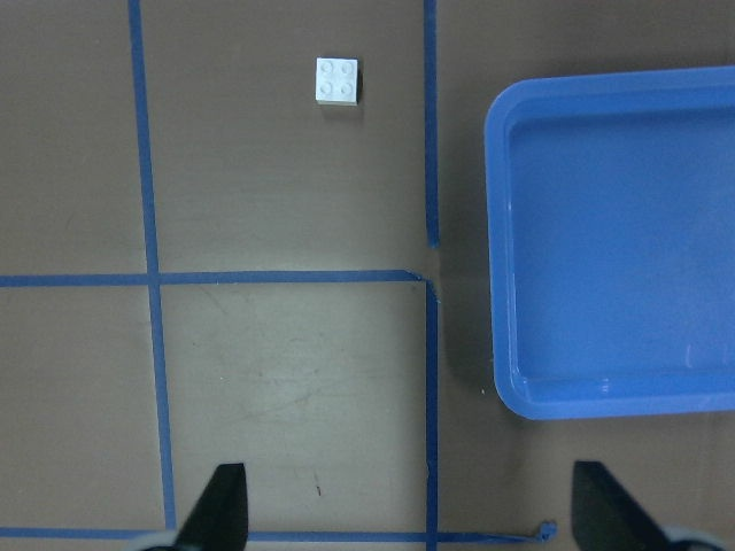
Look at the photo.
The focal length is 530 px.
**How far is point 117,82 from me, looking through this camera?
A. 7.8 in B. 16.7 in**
B. 16.7 in

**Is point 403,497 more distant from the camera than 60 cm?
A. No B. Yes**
A. No

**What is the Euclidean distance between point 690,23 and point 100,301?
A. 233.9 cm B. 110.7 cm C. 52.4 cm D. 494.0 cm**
C. 52.4 cm

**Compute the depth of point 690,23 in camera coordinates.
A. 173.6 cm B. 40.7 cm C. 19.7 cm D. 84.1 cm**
B. 40.7 cm

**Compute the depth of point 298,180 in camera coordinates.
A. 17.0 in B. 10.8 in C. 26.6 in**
A. 17.0 in

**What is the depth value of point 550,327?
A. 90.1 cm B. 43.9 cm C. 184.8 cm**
B. 43.9 cm

